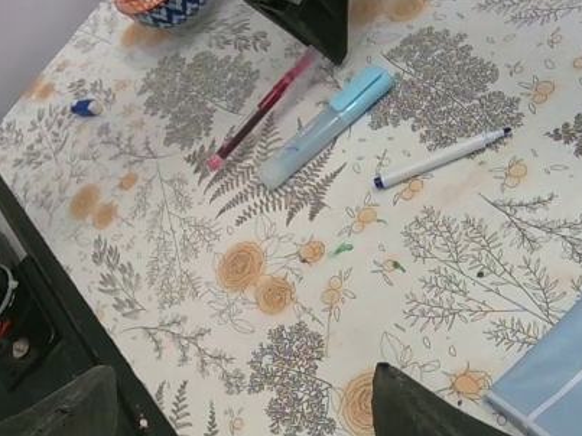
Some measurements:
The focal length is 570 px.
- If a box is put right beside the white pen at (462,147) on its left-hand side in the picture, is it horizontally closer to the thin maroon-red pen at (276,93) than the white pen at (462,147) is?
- Yes
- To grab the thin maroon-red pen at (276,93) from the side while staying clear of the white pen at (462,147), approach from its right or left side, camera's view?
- Left
